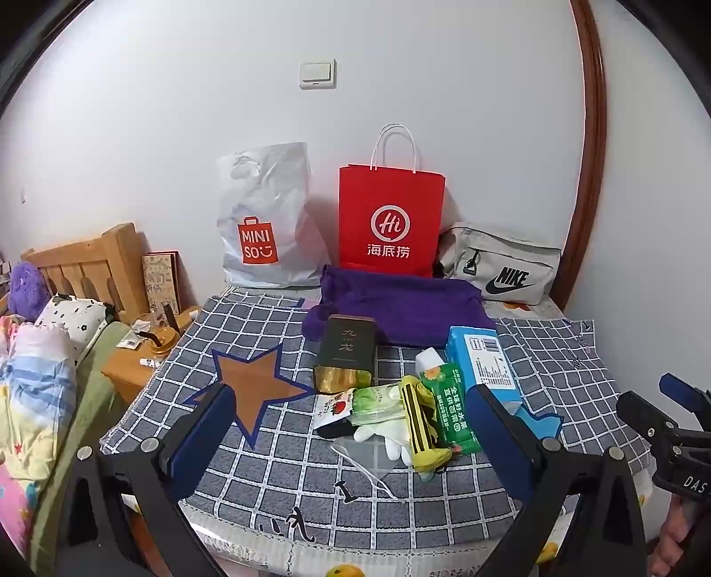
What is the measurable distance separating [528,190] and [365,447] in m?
0.759

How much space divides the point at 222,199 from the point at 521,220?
78.3 centimetres

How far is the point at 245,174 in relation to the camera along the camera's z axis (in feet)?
1.480

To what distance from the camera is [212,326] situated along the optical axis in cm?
49.2

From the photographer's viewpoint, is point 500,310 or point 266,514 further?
point 500,310

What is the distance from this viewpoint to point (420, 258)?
61.3 centimetres

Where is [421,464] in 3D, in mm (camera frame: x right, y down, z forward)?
(71, 159, 239)

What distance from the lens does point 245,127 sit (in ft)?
1.841

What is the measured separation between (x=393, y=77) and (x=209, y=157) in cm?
53.1

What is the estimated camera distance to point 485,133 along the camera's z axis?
53.5cm

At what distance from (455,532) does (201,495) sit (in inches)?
11.45

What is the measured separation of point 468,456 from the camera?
0.293 metres

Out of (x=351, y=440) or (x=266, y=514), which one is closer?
(x=266, y=514)

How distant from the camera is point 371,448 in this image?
1.021 ft

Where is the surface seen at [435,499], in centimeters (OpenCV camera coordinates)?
(9.8, 22.4, 25.1)

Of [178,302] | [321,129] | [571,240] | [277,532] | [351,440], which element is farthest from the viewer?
[178,302]

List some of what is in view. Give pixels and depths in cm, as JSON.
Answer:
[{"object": "checked cloth", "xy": [276, 471], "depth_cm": 27.7}, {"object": "wooden nightstand", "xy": [129, 369], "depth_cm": 57.6}, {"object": "red paper bag", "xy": [391, 222], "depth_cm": 57.2}, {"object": "green packet", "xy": [449, 406], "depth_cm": 31.5}, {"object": "white Miniso bag", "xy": [262, 222], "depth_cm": 50.0}, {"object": "blue tissue pack", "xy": [482, 362], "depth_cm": 36.6}]

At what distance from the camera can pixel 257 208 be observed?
48.7 cm
